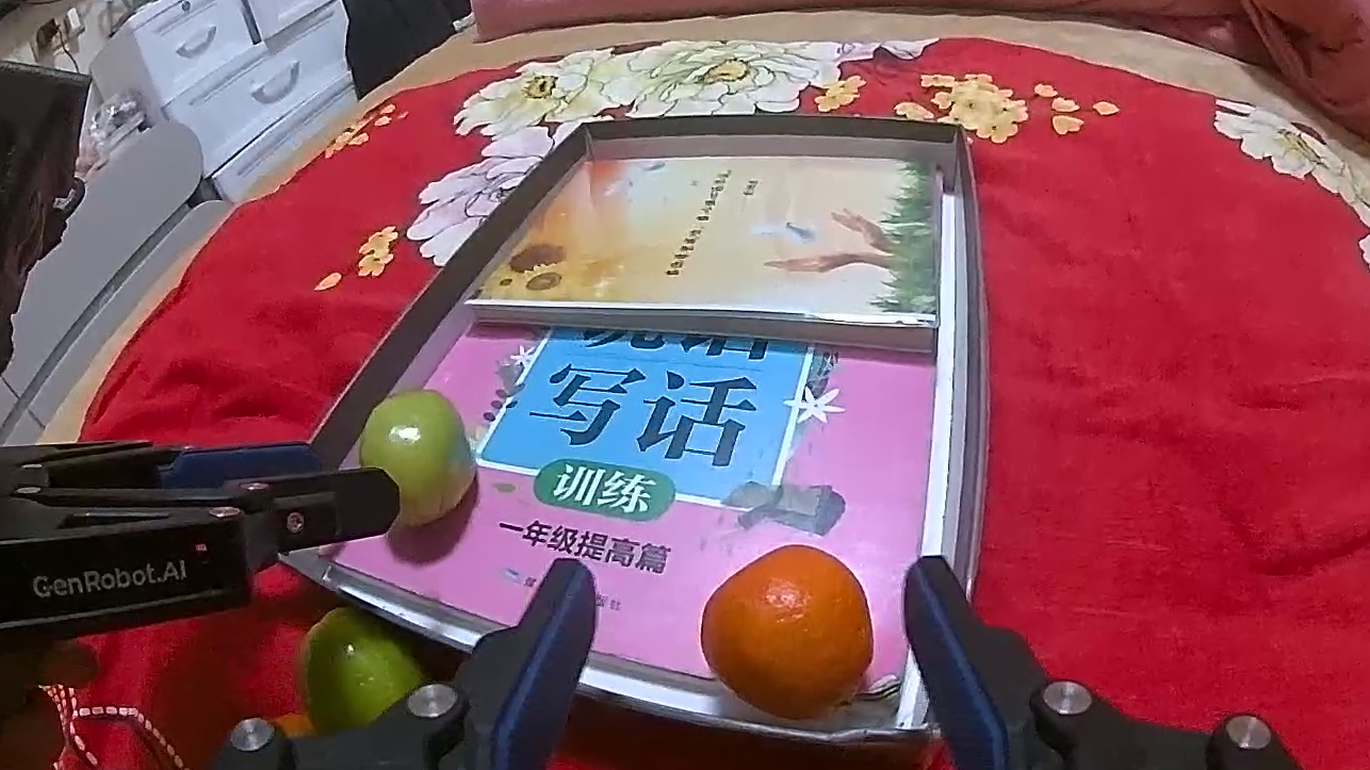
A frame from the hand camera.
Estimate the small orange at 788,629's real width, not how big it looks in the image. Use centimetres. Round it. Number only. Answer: 4
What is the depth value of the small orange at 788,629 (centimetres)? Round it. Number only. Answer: 14
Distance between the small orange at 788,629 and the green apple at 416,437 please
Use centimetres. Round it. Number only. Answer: 13
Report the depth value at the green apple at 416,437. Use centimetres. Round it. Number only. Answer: 19
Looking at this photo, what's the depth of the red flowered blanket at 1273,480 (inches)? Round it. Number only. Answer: 7
